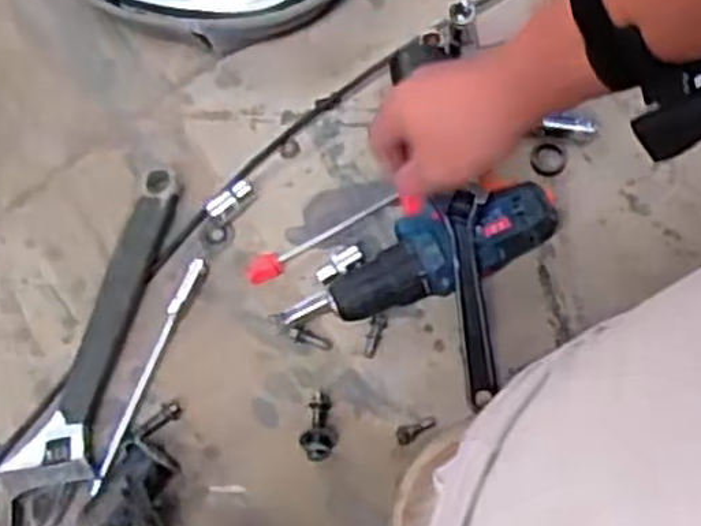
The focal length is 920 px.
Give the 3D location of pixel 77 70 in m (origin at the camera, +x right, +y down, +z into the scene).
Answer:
(-0.229, -0.163, 0.832)

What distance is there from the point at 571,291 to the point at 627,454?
1.694 feet

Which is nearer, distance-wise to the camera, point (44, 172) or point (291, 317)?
point (291, 317)

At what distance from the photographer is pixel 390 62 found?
0.753 m

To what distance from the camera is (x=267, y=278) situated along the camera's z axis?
73.5cm

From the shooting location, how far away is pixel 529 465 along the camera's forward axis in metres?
0.228

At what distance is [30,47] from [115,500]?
1.329 ft

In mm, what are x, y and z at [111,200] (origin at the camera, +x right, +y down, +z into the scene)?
(-190, -50, 782)

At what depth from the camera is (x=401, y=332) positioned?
2.337 ft

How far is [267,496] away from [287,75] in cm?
34.9

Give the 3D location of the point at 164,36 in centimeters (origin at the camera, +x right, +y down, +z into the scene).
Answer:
(-15.2, -18.8, 80.5)

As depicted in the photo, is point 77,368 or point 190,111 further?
point 190,111

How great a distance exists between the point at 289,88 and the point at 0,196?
0.250m

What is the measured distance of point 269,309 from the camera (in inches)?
28.76

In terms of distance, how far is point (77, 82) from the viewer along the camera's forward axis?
83.0 cm

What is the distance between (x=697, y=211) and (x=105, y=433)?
19.17 inches

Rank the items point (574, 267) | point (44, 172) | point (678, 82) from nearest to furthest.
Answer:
point (678, 82)
point (574, 267)
point (44, 172)

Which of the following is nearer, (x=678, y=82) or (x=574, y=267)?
(x=678, y=82)

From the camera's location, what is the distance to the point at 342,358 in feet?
2.352

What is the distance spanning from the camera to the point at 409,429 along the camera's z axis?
680 millimetres

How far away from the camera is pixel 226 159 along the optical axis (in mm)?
787

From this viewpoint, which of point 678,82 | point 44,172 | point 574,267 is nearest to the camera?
point 678,82

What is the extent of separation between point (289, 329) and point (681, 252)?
1.033 ft
